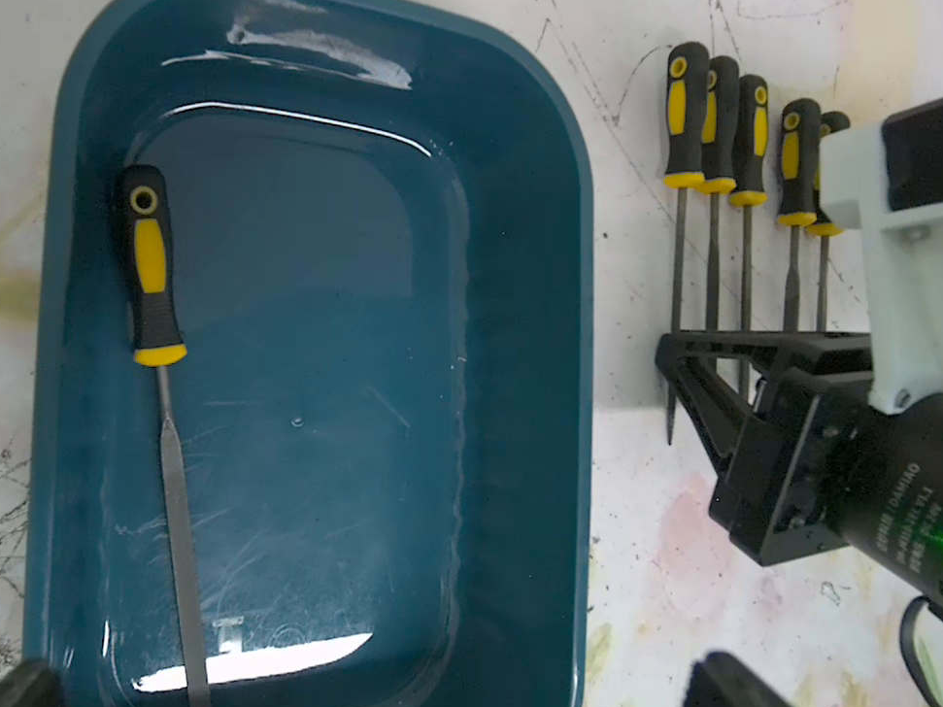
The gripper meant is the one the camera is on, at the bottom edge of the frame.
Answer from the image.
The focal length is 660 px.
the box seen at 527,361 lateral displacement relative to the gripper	5.6 cm right
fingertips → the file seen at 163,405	15.0 cm
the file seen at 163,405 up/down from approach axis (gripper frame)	3.6 cm down
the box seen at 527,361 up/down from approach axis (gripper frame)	3.2 cm down
